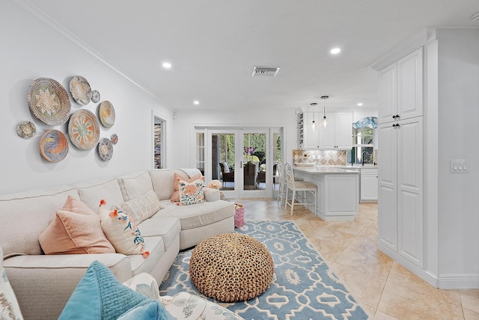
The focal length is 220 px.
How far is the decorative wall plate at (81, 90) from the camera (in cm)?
225.8
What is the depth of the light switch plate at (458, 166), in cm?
200.6
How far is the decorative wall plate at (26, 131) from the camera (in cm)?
170.7
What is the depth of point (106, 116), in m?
2.738
